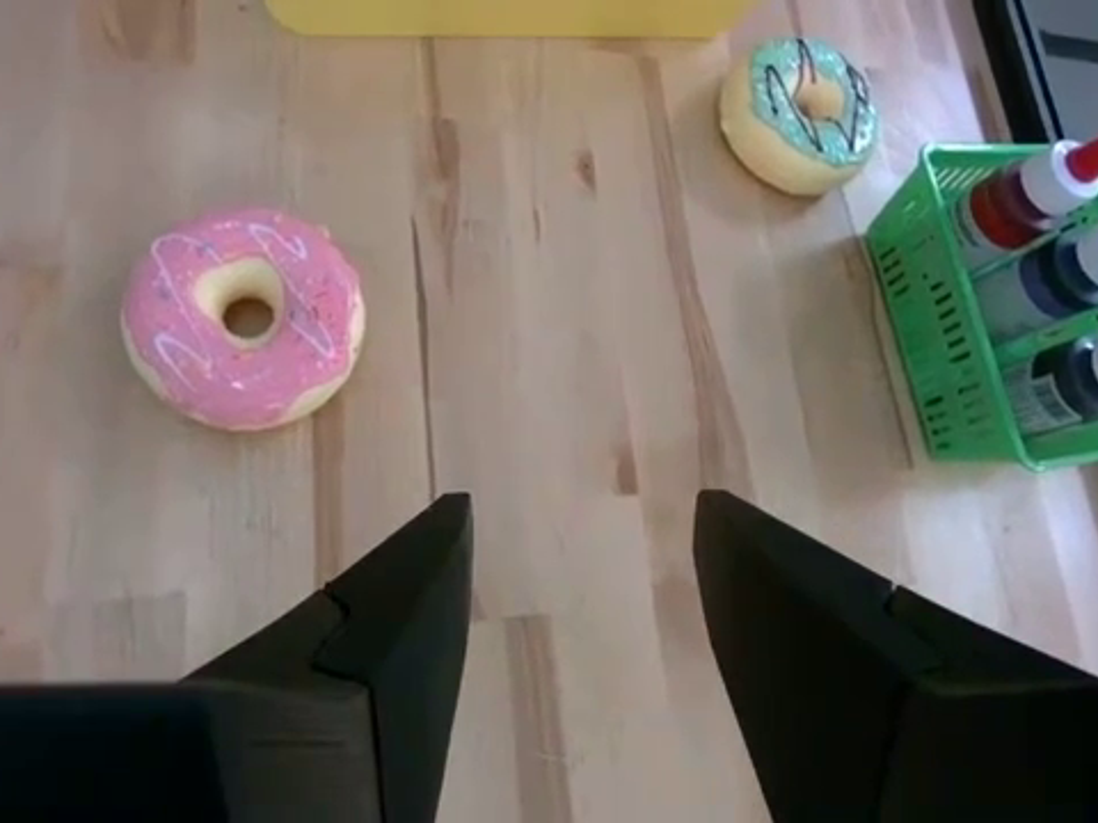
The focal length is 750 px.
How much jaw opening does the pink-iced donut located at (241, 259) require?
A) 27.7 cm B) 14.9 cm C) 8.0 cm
C

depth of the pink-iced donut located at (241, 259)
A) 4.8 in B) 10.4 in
B

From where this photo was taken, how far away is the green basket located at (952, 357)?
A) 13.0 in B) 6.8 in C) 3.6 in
A

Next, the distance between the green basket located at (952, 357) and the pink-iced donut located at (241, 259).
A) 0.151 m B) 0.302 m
B

